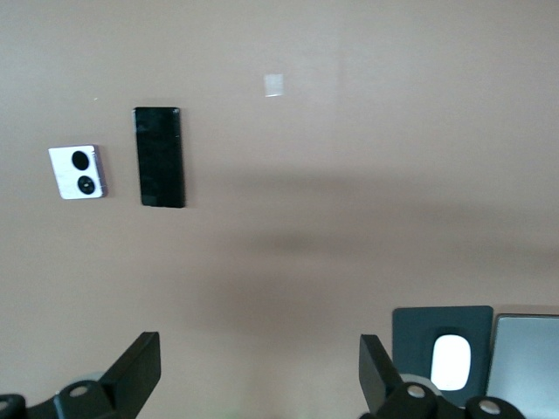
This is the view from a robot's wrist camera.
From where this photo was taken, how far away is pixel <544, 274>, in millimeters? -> approximately 524 millimeters
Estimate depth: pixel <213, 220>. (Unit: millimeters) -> approximately 558 millimeters
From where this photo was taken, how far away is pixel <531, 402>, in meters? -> approximately 0.581 meters
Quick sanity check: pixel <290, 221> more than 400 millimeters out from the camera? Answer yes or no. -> yes
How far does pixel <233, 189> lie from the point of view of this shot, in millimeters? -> approximately 540 millimeters
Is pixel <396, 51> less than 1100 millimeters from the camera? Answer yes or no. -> yes
